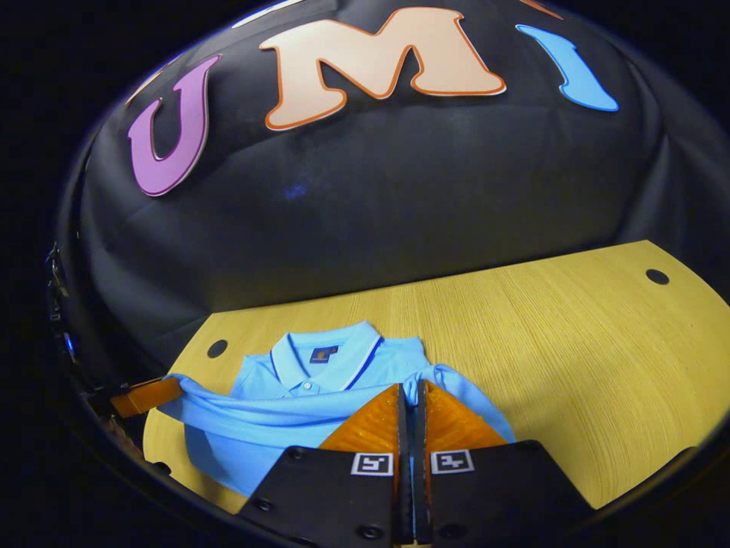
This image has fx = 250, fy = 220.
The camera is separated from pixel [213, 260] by 39.7 cm.
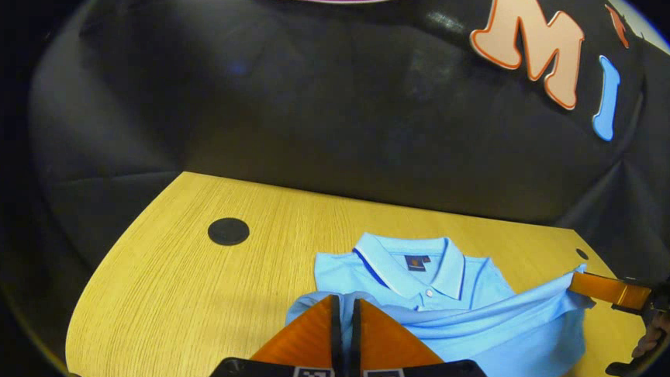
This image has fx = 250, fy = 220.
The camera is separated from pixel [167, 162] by 33.5 cm.
